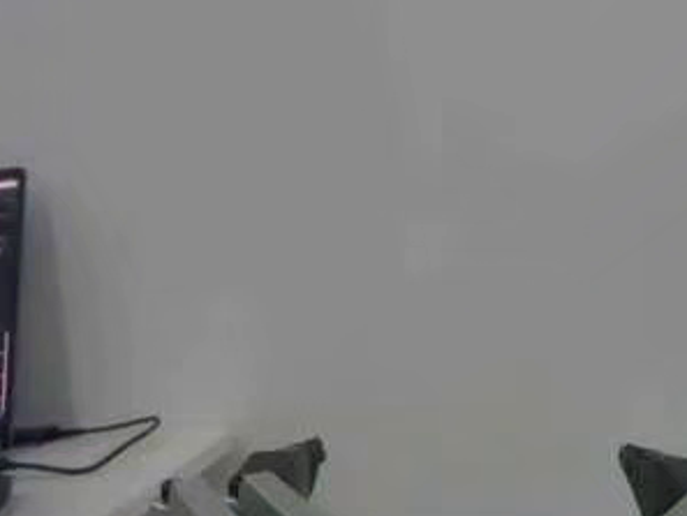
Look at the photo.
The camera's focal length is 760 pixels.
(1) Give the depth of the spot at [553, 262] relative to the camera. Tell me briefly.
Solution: In this image, the depth of the spot at [553, 262] is roughly 25 inches.
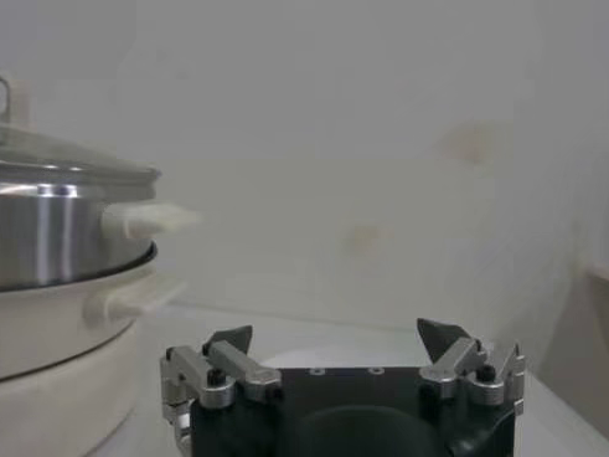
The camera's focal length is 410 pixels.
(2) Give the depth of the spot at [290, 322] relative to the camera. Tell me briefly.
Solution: In this image, the depth of the spot at [290, 322] is roughly 25 inches.
